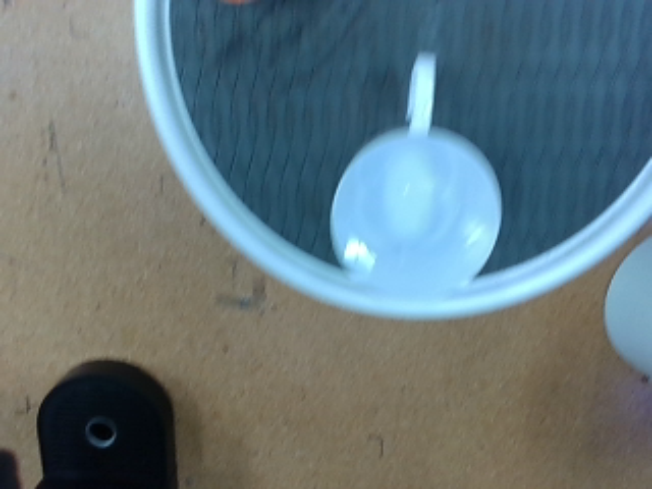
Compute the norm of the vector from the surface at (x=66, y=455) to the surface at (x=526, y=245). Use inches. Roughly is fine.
18 inches.
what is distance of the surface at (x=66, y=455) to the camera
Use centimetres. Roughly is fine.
58 centimetres.
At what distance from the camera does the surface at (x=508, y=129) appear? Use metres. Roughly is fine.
0.34 metres.
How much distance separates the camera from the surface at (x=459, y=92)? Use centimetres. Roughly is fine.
33 centimetres.
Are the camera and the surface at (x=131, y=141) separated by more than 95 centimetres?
No.
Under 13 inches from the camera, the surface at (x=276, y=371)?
No.
